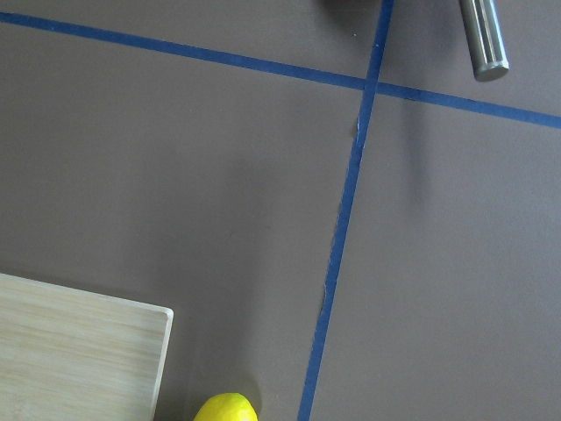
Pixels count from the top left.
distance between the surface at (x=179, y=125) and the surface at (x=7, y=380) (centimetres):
26
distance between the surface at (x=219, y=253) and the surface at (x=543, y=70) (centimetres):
32
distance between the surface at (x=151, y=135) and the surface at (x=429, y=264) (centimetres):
27
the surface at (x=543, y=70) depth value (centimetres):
35
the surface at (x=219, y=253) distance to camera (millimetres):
354
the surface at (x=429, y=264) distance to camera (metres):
0.35
